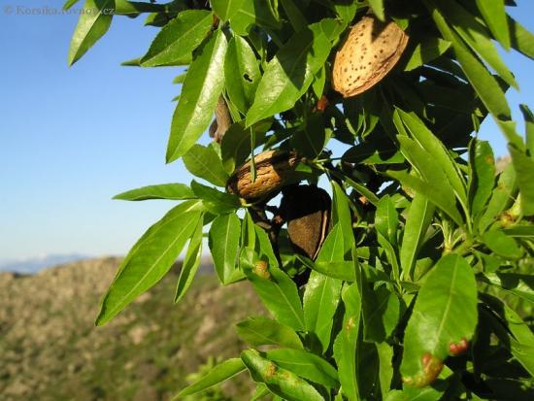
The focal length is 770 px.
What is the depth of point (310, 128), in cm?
32.6
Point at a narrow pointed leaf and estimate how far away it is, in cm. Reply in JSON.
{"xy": [439, 319], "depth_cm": 25.0}
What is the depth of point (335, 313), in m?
0.313
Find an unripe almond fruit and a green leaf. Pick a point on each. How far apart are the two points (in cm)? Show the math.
Unripe almond fruit: pixel (367, 55), depth: about 28.4 cm
Green leaf: pixel (198, 97), depth: about 30.9 cm
Offset in the image plane: about 6.6 cm
Depth offset = 30.9 - 28.4 = 2.5 cm
Distance = sqrt(offset in the image plane^2 + depth offset^2) = sqrt(6.6^2 + 2.5^2) = 7.1 cm
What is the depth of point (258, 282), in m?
0.309
